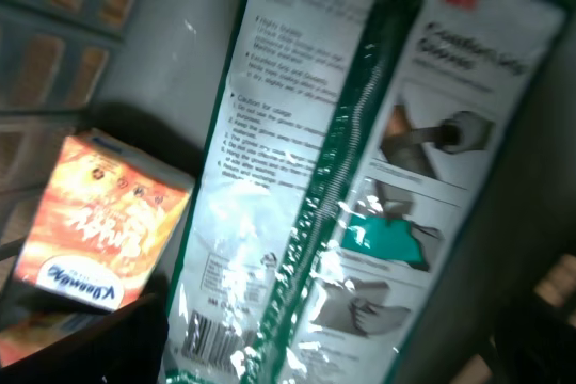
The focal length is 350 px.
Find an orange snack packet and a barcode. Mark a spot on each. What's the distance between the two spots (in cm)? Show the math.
Orange snack packet: pixel (115, 197), depth: about 15.0 cm
Barcode: pixel (212, 341), depth: about 19.5 cm
Gap in the image plane: about 8.7 cm
Depth gap = 19.5 - 15.0 = 4.5 cm
Total distance = sqrt(gap in the image plane^2 + depth gap^2) = sqrt(8.7^2 + 4.5^2) = 9.8 cm
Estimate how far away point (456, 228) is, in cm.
18.4
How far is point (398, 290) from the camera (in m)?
0.19
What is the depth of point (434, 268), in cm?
19.0
